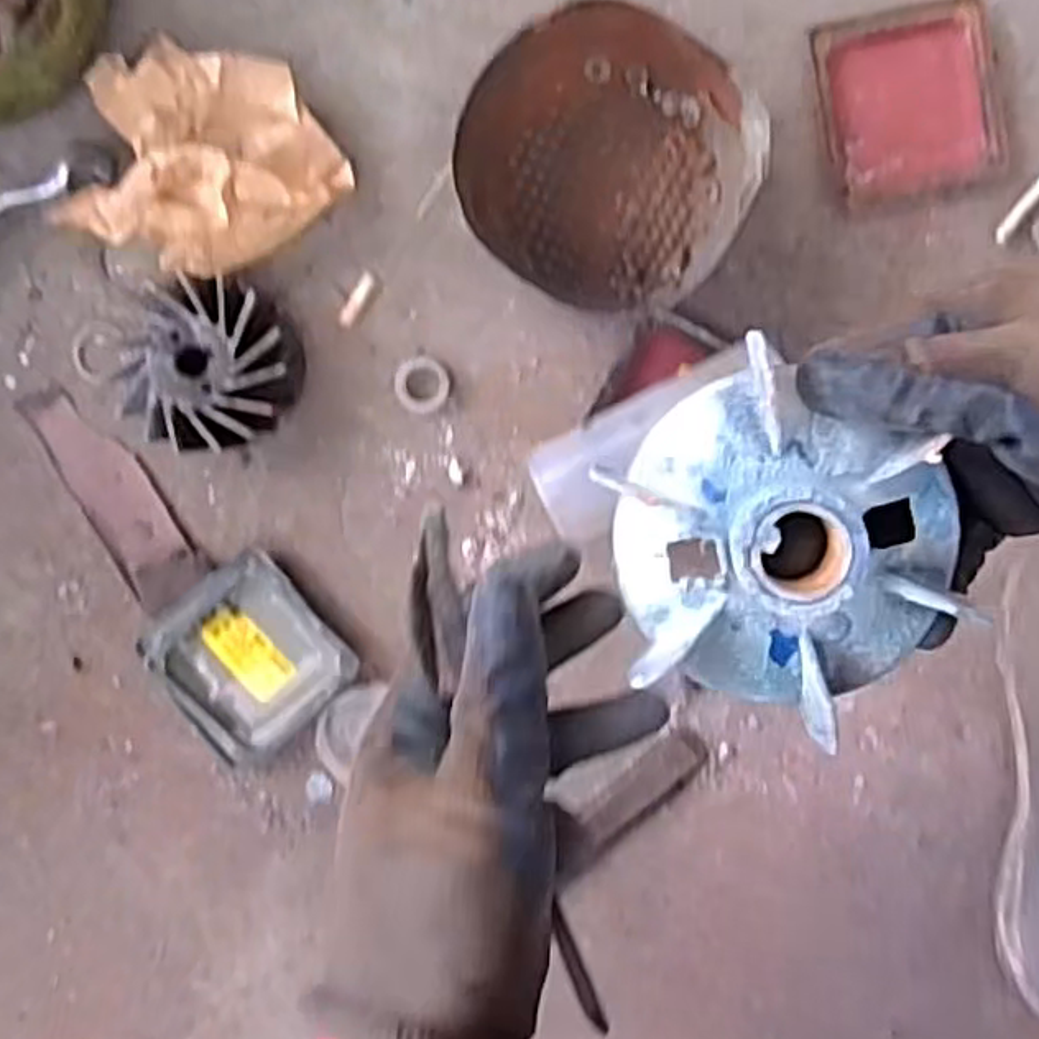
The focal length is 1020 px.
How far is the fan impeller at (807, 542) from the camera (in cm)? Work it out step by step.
Edges: (758, 332), (758, 705)
Physical span ≈ 11.6 cm
Span in pixels = 705 − 332 = 373 px
Distance = focal length × physical span / span in pixels = 1020 × 11.6 / 373 = 31.7 cm
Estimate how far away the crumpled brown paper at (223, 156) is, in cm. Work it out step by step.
Edges: (69, 199), (348, 197)
Physical span ≈ 17.4 cm
Span in pixels = √((348 − 69)² + (199 − 197)²) = 279 px
Distance = focal length × physical span / span in pixels = 1020 × 17.4 / 279 = 63.6 cm
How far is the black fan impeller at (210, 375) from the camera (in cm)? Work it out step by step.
Edges: (112, 374), (306, 374)
Physical span ≈ 12.3 cm
Span in pixels = 306 − 112 = 194 px
Distance = focal length × physical span / span in pixels = 1020 × 12.3 / 194 = 64.7 cm
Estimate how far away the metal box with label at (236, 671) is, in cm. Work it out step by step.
Edges: (186, 591), (306, 732)
Physical span ≈ 12.5 cm
Span in pixels = √((306 − 186)² + (732 − 591)²) = 185 px
Distance = focal length × physical span / span in pixels = 1020 × 12.5 / 185 = 68.9 cm
